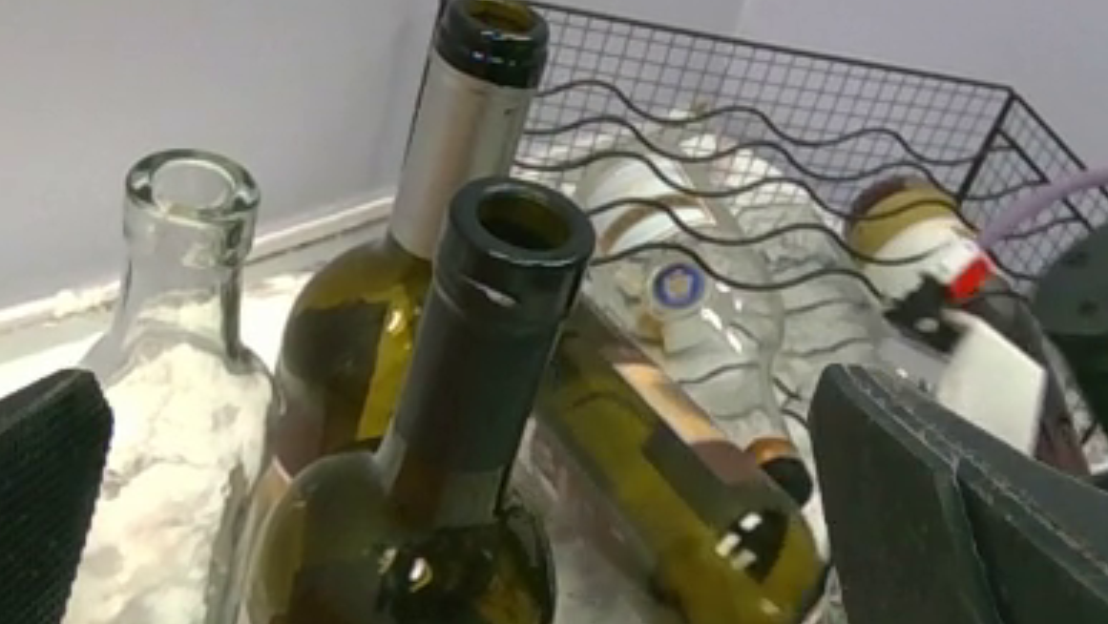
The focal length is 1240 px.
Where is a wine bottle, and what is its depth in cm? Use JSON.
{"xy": [347, 330], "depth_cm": 34.4}
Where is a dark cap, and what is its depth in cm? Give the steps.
Location: (491, 30)
Edge pixels: (435, 23), (546, 51)
Size in pixels = √((546 − 435)² + (51 − 23)²) = 114 px
Real size ≈ 2.9 cm
Depth = focal length × real size ÷ size in pixels = 1240 × 2.9 ÷ 114 = 31.5 cm
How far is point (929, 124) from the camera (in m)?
0.90
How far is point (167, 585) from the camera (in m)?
0.31
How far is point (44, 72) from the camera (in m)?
0.55
